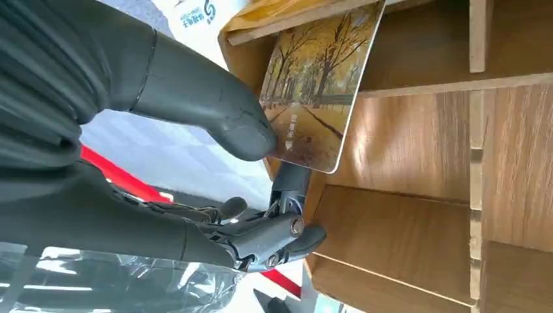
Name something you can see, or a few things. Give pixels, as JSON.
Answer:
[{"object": "box", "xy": [418, 215]}, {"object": "card", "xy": [313, 90]}]

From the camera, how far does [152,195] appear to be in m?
0.800
